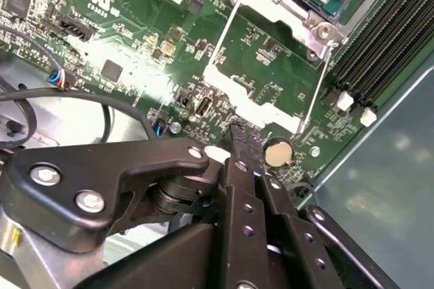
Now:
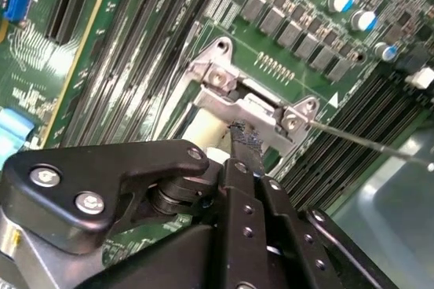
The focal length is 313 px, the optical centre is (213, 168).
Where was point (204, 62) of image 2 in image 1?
out of view
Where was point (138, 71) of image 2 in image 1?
out of view
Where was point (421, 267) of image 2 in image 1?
out of view
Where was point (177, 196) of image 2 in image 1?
moved
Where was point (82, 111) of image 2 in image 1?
out of view
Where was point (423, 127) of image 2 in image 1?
out of view
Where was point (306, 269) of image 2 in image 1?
on the gripper
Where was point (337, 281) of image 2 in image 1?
on the gripper
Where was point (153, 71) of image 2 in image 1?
out of view
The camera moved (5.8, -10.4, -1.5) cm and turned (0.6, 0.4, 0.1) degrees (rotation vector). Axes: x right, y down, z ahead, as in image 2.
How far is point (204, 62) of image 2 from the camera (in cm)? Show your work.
In image 1: out of view, so can't triangulate
Estimated depth ≈ 15.0 cm
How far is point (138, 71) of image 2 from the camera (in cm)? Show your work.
In image 1: out of view, so can't triangulate
Estimated depth ≈ 15.1 cm
